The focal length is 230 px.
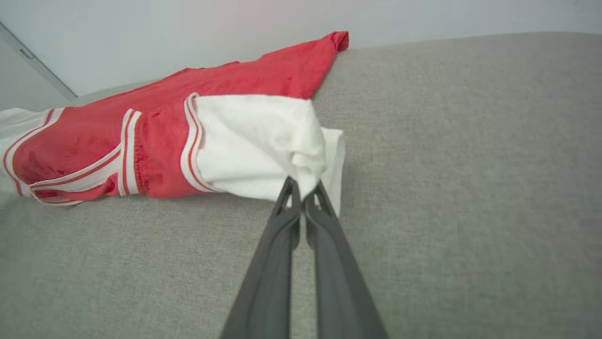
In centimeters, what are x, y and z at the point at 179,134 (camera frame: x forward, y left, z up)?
(16.1, 8.4, 2.3)

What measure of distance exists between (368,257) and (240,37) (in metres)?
0.56

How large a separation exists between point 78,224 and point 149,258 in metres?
0.11

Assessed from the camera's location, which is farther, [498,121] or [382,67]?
[382,67]

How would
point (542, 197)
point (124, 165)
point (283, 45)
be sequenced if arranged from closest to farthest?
point (542, 197)
point (124, 165)
point (283, 45)

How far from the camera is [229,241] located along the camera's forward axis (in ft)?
0.55

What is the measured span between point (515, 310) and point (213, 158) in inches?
7.41

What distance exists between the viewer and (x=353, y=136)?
8.14 inches

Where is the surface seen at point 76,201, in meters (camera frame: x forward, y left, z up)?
(0.233, 0.237, -0.037)

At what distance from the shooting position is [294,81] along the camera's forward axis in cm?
27.8

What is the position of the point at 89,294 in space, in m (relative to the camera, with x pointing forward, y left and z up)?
(0.172, 0.166, -0.100)

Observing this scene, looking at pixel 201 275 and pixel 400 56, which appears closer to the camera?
pixel 201 275

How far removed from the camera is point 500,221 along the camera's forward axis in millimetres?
140

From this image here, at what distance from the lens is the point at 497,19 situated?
0.41 metres

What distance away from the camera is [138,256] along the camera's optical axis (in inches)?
7.04

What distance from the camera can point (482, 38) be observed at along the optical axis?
0.951 feet

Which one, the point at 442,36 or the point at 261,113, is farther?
the point at 442,36

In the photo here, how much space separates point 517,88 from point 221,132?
272 millimetres

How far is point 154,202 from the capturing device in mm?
210

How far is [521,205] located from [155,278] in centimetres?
25.7

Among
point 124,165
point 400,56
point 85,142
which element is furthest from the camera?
point 400,56

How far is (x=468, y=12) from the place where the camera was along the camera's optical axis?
0.41m

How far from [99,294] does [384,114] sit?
28.4 centimetres
